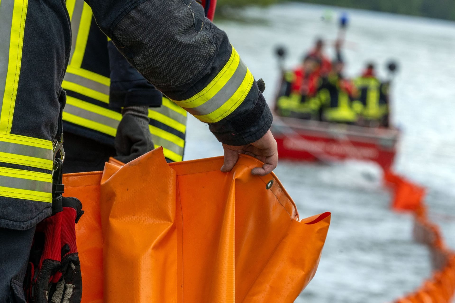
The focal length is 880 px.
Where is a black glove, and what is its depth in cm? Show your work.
Pixel: (133, 134)
Edge pixels: (127, 162), (138, 106)
Size in pixels = √((138 − 127)² + (162 − 106)²) = 57 px
Actual size ≈ 18.7 cm
Depth = focal length × actual size ÷ size in pixels = 880 × 18.7 ÷ 57 = 288.7 cm
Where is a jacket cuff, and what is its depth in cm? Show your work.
Pixel: (245, 126)
Edge pixels: (218, 140), (271, 112)
Size in pixels = √((271 − 218)² + (140 − 112)²) = 60 px
Actual size ≈ 16.6 cm
Depth = focal length × actual size ÷ size in pixels = 880 × 16.6 ÷ 60 = 243.5 cm
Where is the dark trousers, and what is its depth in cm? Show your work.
Pixel: (84, 154)
Edge pixels: (65, 152), (114, 155)
Size in pixels = √((114 − 65)² + (155 − 152)²) = 49 px
Actual size ≈ 16.7 cm
Depth = focal length × actual size ÷ size in pixels = 880 × 16.7 ÷ 49 = 299.9 cm
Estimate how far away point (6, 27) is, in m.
2.218
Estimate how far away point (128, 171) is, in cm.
256.4
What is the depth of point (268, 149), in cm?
254.7
